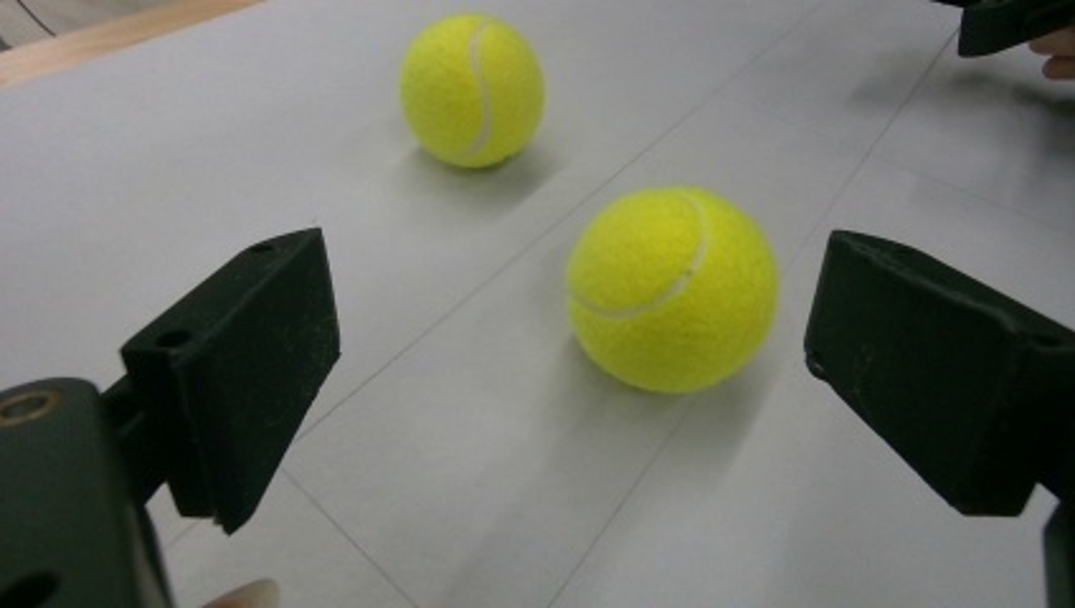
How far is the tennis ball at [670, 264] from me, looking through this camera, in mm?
150 millimetres, roughly.
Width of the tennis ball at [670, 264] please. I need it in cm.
Approximately 6.1 centimetres.
